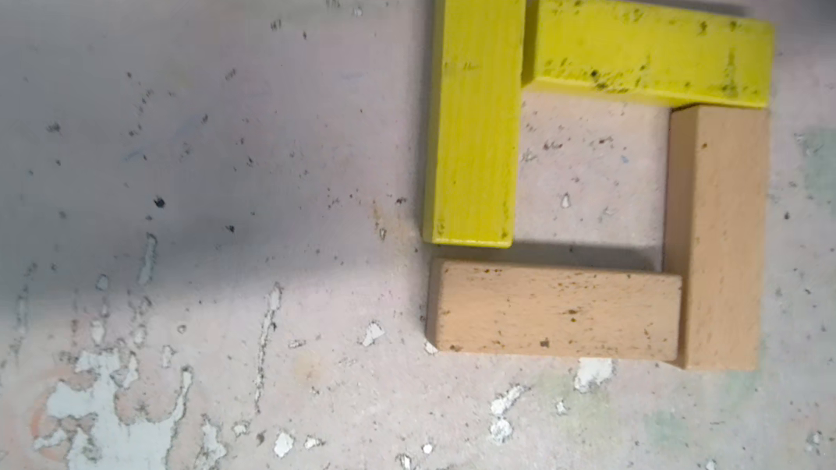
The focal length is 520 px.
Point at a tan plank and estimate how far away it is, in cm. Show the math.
Position in the image: (497, 306)
Edges: (428, 303), (678, 320)
Size in the image = sqrt((678 - 428)**2 + (320 - 303)**2) = 251 px
True size ~ 9.1 cm
Distance = focal length * true size / size in the image = 520 * 9.1 / 251 = 18.9 cm
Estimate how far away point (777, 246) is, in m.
0.207
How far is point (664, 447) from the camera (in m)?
0.203
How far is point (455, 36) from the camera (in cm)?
17.4
